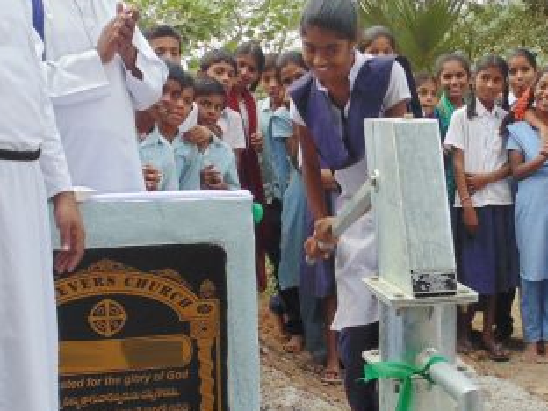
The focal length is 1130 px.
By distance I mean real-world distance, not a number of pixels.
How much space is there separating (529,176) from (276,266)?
1819mm

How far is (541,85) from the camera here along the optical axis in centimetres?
659

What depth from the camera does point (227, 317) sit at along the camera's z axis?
149 inches

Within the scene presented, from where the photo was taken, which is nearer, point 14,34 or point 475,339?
point 14,34

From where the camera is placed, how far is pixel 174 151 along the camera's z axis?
6458mm

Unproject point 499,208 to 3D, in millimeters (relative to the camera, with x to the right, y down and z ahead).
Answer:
(1363, 17, 6724)

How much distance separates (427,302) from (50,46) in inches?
87.1

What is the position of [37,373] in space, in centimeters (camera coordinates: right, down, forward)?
(-62, 44, 311)

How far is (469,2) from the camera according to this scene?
331 inches

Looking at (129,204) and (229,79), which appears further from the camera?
(229,79)

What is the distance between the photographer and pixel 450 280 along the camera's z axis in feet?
7.85

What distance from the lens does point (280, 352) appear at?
7.09 metres

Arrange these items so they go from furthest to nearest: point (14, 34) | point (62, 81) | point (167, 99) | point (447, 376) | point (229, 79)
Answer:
point (229, 79), point (167, 99), point (62, 81), point (14, 34), point (447, 376)

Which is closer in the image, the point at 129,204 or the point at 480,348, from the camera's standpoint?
the point at 129,204

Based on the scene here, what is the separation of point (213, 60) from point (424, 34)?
75.8 inches

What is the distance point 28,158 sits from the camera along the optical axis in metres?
3.15

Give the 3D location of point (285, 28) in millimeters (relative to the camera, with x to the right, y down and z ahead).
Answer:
(115, -1709, 10976)

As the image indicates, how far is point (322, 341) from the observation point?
652 centimetres

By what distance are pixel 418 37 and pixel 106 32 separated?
488 cm

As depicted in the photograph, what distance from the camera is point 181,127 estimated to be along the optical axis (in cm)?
654

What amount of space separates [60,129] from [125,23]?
1.45 feet

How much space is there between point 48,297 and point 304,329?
389 cm

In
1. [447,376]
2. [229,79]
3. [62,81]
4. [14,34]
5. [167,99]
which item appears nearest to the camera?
[447,376]
